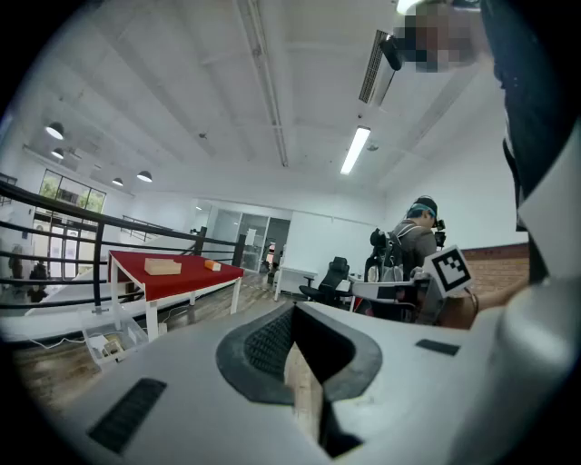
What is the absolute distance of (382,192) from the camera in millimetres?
3443

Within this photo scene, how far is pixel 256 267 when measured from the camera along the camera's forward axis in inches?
210.22

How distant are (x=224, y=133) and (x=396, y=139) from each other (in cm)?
395.9

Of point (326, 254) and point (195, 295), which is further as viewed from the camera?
point (326, 254)

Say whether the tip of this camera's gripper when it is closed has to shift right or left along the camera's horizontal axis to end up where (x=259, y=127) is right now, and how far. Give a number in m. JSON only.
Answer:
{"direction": "left", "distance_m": 0.747}

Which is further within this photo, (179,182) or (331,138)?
(179,182)

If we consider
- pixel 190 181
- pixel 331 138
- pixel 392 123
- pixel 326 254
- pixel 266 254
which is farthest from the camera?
pixel 266 254

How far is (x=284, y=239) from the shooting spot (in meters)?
5.871

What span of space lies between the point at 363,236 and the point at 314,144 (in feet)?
8.376

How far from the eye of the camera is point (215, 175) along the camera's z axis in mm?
3873

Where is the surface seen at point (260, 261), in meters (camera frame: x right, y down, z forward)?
(-1.285, 1.162, 5.387)

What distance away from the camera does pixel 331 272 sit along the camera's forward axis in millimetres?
2804

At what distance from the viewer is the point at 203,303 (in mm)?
1827

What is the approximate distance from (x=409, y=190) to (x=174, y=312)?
4699mm

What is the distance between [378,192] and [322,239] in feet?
7.021

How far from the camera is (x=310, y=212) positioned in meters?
3.482

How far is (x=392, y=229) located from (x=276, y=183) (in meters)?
3.236

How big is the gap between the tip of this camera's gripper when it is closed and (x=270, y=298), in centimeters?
306.6

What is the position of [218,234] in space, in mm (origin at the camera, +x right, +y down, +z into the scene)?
(-3299, 103, 5626)

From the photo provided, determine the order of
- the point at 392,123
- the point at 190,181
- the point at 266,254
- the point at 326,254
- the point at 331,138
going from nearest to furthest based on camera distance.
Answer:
the point at 392,123
the point at 331,138
the point at 326,254
the point at 190,181
the point at 266,254

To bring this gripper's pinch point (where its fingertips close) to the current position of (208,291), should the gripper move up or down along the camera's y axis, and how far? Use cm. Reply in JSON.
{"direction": "down", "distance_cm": 102.3}

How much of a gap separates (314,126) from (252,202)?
7.824ft

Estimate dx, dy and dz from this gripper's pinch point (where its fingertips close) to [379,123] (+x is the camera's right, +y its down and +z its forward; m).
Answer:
(1.501, -1.954, 1.641)

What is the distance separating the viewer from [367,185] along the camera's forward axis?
3499 mm

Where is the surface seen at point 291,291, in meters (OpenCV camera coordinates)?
(-0.023, 1.483, 3.294)

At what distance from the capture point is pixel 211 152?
12.019 feet

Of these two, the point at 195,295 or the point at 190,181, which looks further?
the point at 190,181
